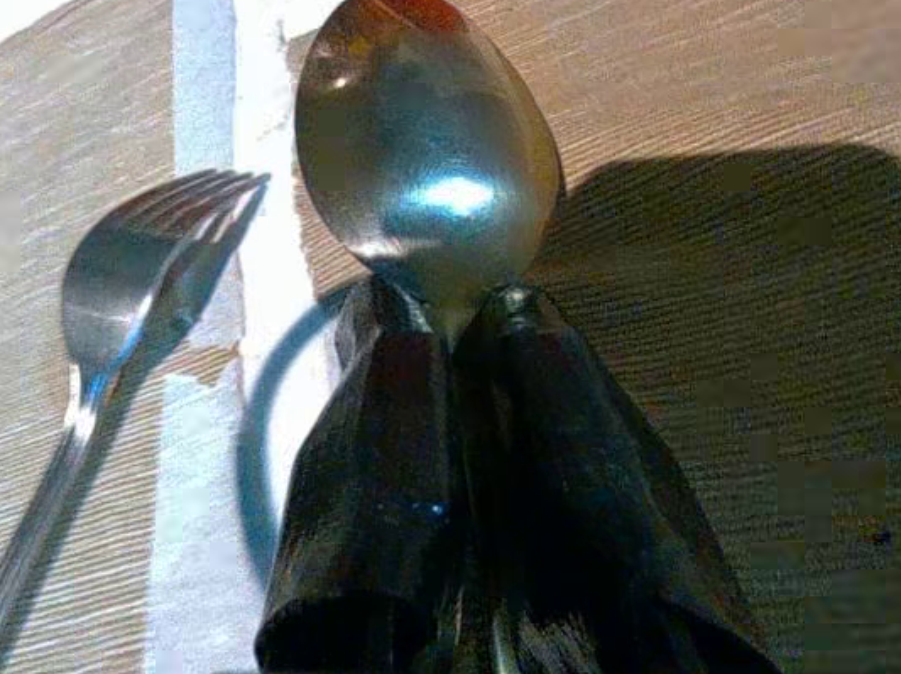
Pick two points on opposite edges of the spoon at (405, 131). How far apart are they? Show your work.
Real span ≈ 4.8 cm
Opposite edges: (315, 41), (534, 260)
Span in pixels = √((534 - 315)² + (260 - 41)²) = 310 px
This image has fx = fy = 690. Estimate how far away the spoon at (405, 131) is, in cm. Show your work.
Distance = focal length × real span / span in pixels = 690 × 4.8 / 310 = 10.7 cm
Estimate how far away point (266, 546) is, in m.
0.107
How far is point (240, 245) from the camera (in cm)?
14.4
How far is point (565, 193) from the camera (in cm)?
11.7
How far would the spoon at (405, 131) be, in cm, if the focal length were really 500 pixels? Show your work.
Distance = focal length × real span / span in pixels = 500 × 4.8 / 310 = 7.7 cm
